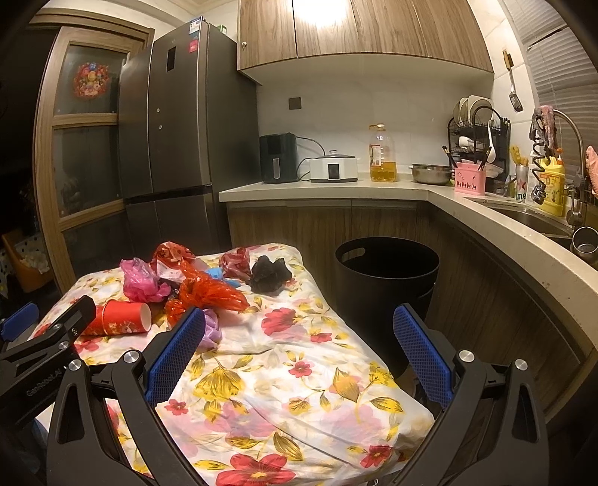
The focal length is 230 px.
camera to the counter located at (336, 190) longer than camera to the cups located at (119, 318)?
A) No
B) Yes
B
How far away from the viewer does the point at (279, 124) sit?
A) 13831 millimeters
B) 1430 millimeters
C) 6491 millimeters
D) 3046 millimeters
B
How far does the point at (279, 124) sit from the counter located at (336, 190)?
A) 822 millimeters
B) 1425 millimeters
A
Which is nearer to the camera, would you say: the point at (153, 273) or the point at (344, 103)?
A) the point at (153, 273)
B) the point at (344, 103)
A
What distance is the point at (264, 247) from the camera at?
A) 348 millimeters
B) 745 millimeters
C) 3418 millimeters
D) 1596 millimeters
B
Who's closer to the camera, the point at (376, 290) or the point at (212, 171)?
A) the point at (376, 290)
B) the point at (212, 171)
A
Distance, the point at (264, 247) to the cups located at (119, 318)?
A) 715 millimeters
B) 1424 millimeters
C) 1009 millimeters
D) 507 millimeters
D
